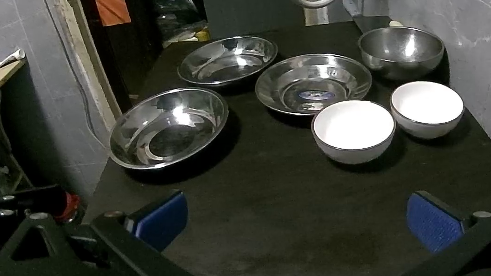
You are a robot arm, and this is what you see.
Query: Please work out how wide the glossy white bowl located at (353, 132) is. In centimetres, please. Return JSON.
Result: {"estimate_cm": 8.7}
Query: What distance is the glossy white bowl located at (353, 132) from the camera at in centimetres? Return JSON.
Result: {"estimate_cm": 37.8}
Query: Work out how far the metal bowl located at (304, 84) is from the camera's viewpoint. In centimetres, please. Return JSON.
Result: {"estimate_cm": 51.1}
